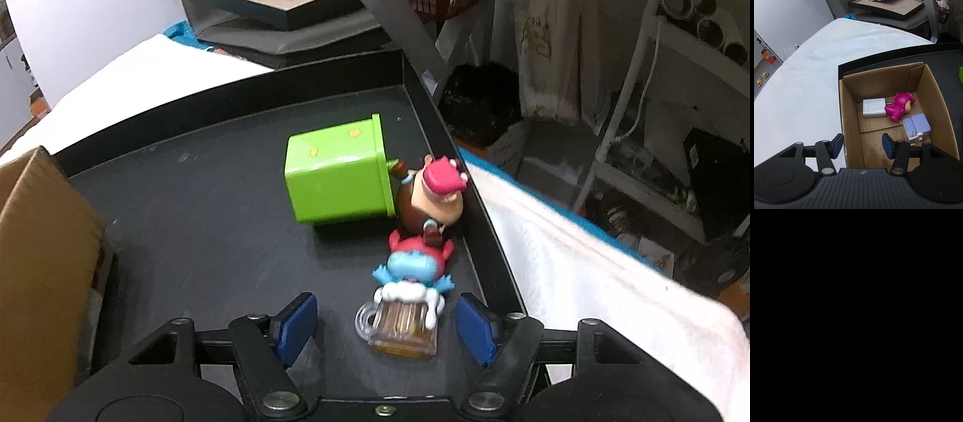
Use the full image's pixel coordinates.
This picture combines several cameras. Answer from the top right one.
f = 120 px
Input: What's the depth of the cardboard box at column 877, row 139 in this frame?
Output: 23.5cm
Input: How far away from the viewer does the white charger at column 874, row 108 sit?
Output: 23.8cm
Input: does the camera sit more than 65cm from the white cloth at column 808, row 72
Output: No
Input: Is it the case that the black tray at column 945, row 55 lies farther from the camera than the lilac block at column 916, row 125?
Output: Yes
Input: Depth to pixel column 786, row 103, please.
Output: 37.1cm
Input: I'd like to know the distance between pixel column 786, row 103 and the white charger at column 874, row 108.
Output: 31.5cm
